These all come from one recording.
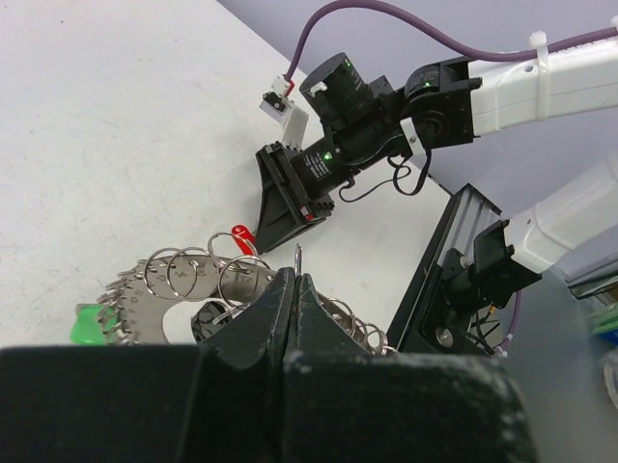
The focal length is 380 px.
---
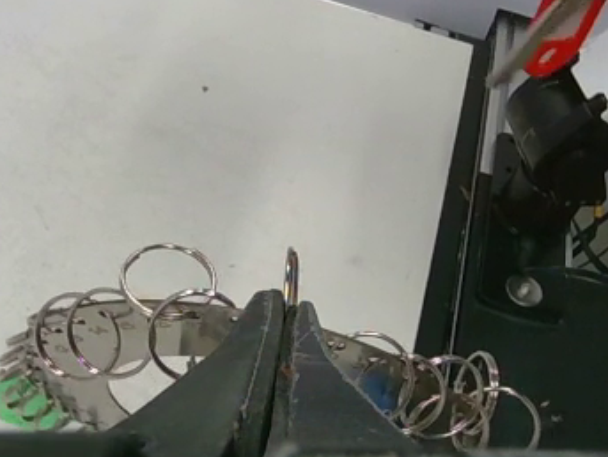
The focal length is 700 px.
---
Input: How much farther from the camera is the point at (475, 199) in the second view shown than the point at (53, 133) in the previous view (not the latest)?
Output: 17.1 cm
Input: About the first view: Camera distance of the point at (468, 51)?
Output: around 33.9 cm
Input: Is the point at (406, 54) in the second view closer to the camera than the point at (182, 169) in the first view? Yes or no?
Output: no
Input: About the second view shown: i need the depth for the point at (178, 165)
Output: around 58.7 cm
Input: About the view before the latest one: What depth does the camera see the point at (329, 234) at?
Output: around 55.7 cm
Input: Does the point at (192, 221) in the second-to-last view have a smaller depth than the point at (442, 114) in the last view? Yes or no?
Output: yes
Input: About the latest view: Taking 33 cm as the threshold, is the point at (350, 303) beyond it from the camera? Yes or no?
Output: yes
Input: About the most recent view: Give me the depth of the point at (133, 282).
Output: around 51.2 cm
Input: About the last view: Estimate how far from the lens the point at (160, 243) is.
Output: around 52.6 cm
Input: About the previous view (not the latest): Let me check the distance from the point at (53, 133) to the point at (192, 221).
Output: around 19.3 cm
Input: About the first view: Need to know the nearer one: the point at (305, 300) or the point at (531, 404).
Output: the point at (305, 300)
